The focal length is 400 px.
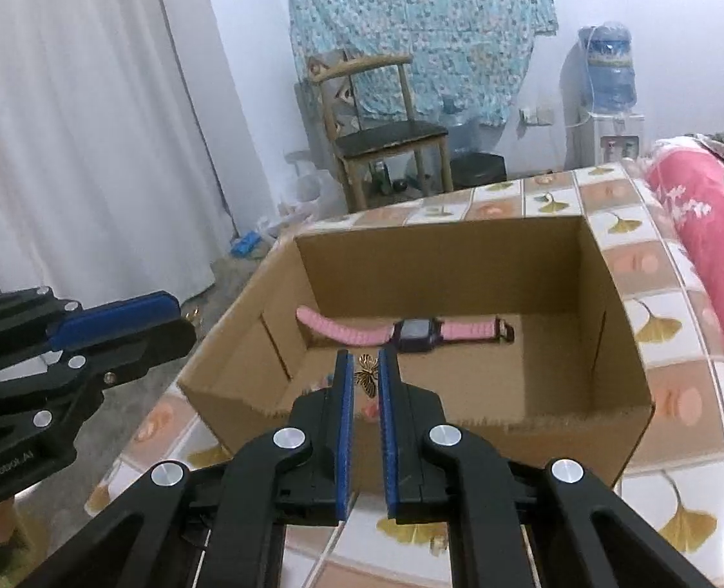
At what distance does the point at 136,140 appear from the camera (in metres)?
1.350

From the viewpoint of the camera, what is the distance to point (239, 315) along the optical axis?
0.340m

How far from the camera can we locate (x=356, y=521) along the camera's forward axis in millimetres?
276

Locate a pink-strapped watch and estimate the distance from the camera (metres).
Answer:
[412, 332], 0.411 metres

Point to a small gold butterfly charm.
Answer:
[367,372]

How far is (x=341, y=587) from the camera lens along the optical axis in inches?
9.14

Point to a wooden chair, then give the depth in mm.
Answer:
[380,129], 1581 mm

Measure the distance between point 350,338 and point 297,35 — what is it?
2.058 metres

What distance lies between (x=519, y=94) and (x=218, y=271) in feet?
5.699

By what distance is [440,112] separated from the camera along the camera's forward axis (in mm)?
1784

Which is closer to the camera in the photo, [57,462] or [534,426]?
[57,462]

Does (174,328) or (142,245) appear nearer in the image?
(174,328)

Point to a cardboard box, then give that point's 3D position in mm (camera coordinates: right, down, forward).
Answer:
[618, 335], at (180, 32, 237)

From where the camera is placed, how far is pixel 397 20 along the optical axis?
1664mm

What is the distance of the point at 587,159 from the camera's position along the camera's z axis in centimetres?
166.3

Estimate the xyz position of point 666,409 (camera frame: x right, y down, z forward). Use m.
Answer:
(0.257, 0.104, 0.255)

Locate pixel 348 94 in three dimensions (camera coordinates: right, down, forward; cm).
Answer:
(-6.6, -100.0, 183.0)

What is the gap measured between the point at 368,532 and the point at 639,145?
6.500 feet

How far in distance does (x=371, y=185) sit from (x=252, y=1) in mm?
1188

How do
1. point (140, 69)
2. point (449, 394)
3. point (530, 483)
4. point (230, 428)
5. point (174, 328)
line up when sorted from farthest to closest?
point (140, 69) > point (449, 394) > point (230, 428) > point (174, 328) > point (530, 483)

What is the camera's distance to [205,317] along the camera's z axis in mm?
1490
